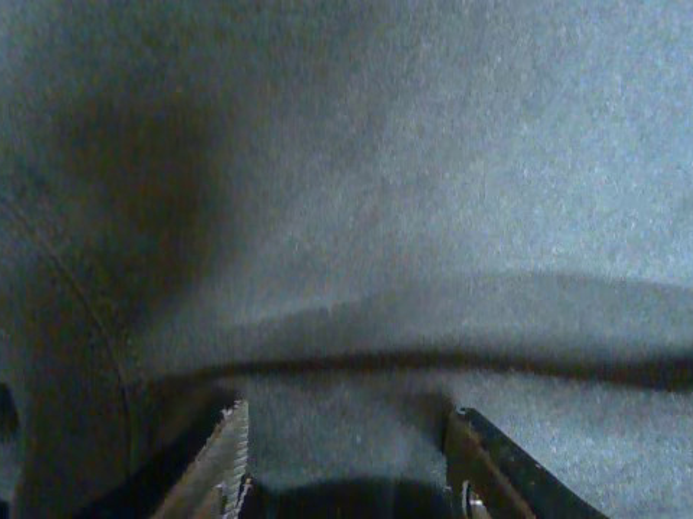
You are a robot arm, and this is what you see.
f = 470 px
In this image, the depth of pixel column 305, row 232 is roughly 9.7 centimeters.
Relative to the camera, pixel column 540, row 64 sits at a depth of 8.7 centimeters.
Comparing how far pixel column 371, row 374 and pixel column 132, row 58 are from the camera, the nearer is pixel column 132, row 58.
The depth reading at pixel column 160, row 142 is 8.5 centimeters.
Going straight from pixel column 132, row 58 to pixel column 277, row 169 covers 3.1 centimeters.
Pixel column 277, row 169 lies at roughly 9.1 centimeters from the camera.
